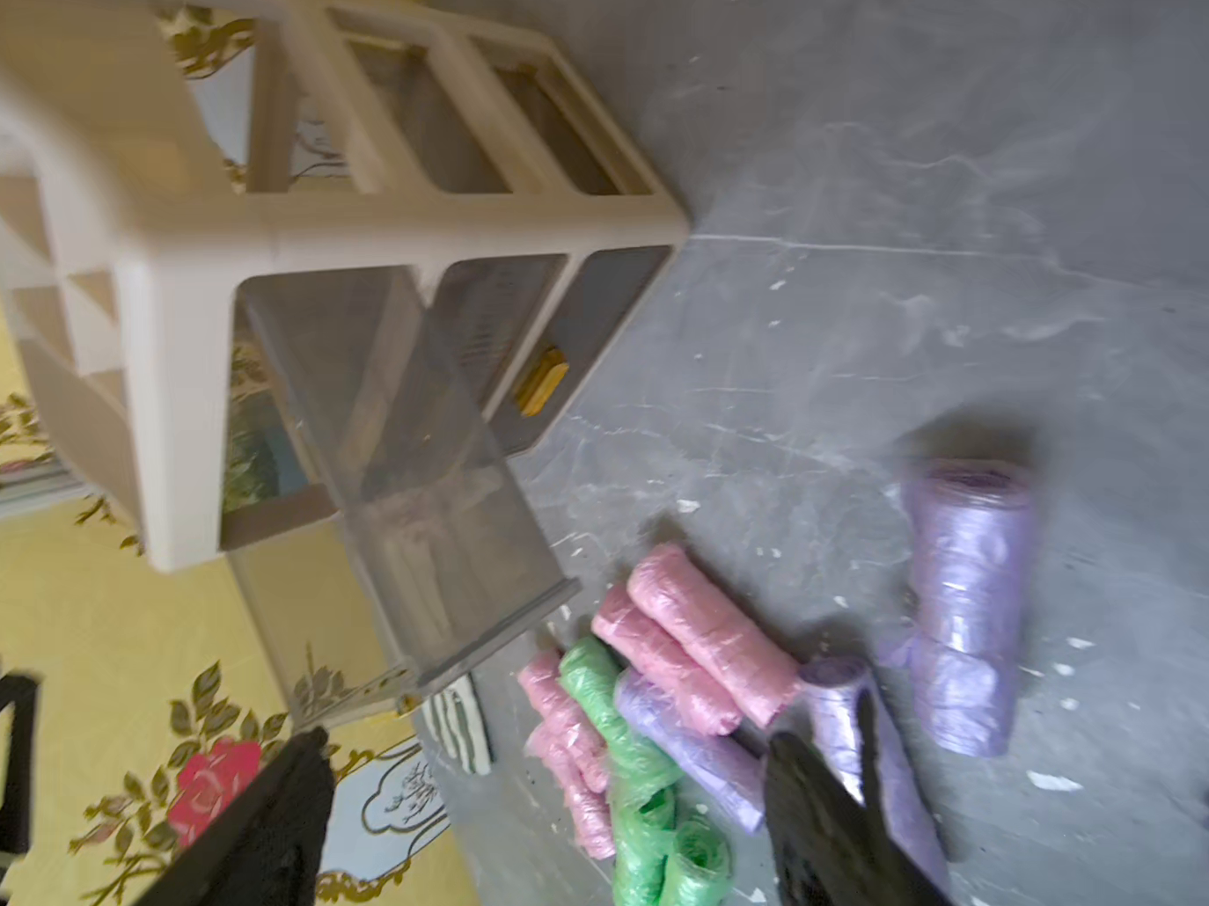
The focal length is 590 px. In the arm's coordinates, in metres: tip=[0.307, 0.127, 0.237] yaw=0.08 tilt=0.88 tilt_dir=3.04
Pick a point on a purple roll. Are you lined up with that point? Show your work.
Purple roll: pixel (967, 498)
Where the gripper would land if lowered vertically: (989, 438)
Gap right in the picture ≈ 0.005 m (measured parallel to the ground, though from here the point appears left of the landing spot)
Gap up in the picture ≈ -0.013 m
Picture right, in the arm's axes = (cos(yaw), sin(yaw)) = (cos(0.08), sin(0.08)) = (0.997, 0.080)
Picture up, in the arm's axes = (-sin(yaw), cos(yaw)) = (-0.080, 0.997)
Move = gap right × picture right + gap up × picture up = 0.005 × (0.997, 0.080) + (-0.013) × (-0.080, 0.997) = (0.006, -0.013) m
Target = tip + move = (0.307, 0.127) + (0.006, -0.013) = (0.313, 0.114) m
Length of the move = √(0.006² + (-0.013)²) = 0.014 m
Lined up (within 0.02 m)? 0.014 < 0.02, so yes
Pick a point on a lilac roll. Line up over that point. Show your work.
Lilac roll: pixel (832, 677)
Where the gripper would land if lowered vertically: (989, 438)
Gap right in the picture ≈ -0.034 m
Gap up in the picture ≈ -0.119 m
Picture right, in the arm's axes = (cos(yaw), sin(yaw)) = (cos(0.08), sin(0.08)) = (0.997, 0.080)
Picture up, in the arm's axes = (-sin(yaw), cos(yaw)) = (-0.080, 0.997)
Move = gap right × picture right + gap up × picture up = -0.034 × (0.997, 0.080) + (-0.119) × (-0.080, 0.997) = (-0.024, -0.121) m
Target = tip + move = (0.307, 0.127) + (-0.024, -0.121) = (0.283, 0.006) m
Length of the move = √((-0.024)² + (-0.121)²) = 0.123 m
Lined up to begin with (within 0.02 m)? 0.123 ≥ 0.02, so no
